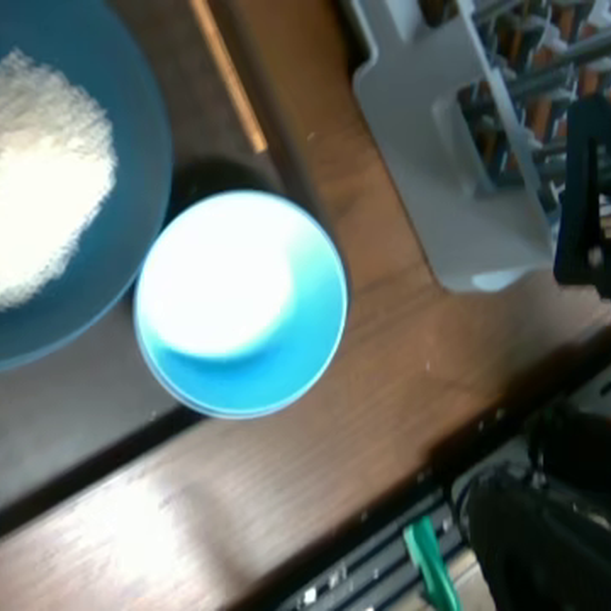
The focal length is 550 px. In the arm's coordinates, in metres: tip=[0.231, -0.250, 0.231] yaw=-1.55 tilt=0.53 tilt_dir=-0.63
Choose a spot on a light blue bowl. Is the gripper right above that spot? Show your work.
Light blue bowl: pixel (243, 382)
Spot straight below the gripper: (90, 347)
Gap right in the picture ≈ 0.089 m
Gap up in the picture ≈ -0.021 m
Picture right, in the arm's axes = (cos(yaw), sin(yaw)) = (cos(-1.55), sin(-1.55)) = (0.021, -1.000)
Picture up, in the arm's axes = (-sin(yaw), cos(yaw)) = (1.000, 0.021)
Move = gap right · picture right + gap up · picture up = 0.089 · (0.021, -1.000) + (-0.021) · (1.000, 0.021) = (-0.019, -0.089) m
Target = tip + move = (0.231, -0.250) + (-0.019, -0.089) = (0.212, -0.339) m
Length of the move = √((-0.019)² + (-0.089)²) = 0.091 m
Lined up (within 0.02 m)? 0.091 ≥ 0.02, so no
